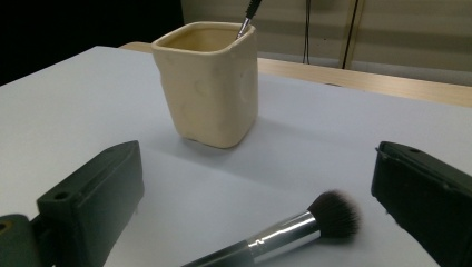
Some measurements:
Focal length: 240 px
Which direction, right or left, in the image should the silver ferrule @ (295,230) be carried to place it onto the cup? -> left
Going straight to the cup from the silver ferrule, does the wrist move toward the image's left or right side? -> left
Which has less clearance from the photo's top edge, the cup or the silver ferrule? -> the cup
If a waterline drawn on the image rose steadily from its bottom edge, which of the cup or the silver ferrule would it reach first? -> the silver ferrule
